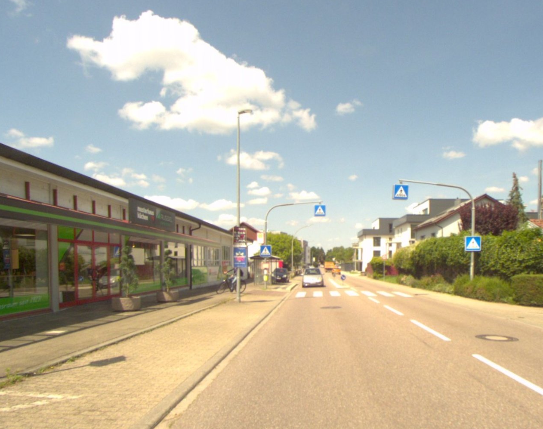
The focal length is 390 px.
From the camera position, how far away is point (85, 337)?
8.83 metres

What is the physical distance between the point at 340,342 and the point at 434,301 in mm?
11861

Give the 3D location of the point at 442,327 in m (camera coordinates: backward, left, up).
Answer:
(-9.78, -4.61, -3.01)

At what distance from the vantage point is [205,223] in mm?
27452

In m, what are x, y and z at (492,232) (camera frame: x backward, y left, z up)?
(-26.39, -15.72, -1.25)

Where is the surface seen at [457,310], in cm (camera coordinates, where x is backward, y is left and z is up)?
(-1389, -712, -363)

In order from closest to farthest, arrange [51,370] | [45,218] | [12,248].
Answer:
[51,370], [45,218], [12,248]

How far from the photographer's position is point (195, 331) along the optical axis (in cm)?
989

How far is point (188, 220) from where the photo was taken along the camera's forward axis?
78.8 feet

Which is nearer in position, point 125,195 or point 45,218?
point 45,218

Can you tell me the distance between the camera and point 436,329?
31.0 feet

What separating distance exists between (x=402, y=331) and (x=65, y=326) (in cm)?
877

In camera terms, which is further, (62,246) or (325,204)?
(325,204)

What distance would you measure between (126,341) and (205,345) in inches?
63.2

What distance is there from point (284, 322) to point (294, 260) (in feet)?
189

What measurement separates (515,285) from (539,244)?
192cm

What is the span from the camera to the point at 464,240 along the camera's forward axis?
21416mm

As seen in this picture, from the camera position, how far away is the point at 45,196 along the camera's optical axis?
42.5ft

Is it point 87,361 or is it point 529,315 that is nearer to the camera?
point 87,361

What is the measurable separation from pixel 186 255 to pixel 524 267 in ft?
63.3

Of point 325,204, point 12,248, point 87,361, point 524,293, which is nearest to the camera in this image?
point 87,361

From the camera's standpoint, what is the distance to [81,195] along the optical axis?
1442cm

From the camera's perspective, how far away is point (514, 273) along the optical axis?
16.0 metres
